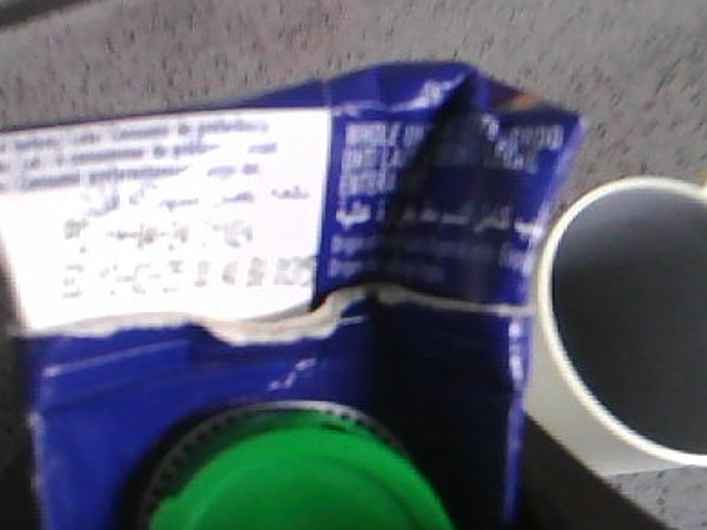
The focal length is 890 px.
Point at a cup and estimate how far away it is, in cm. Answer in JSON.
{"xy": [673, 338], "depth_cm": 29.2}
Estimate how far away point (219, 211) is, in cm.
8.0
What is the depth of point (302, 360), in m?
0.088
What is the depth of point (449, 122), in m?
0.086
